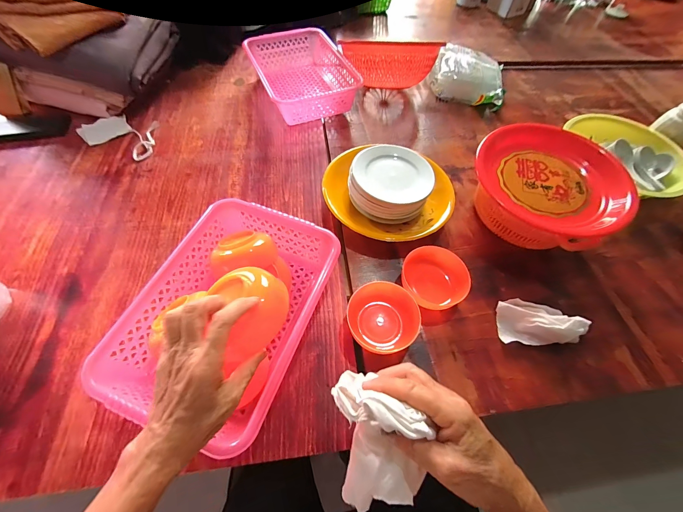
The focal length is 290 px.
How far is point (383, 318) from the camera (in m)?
0.415
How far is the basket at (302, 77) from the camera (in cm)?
73.6
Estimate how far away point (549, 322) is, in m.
0.418
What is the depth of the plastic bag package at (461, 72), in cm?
79.4
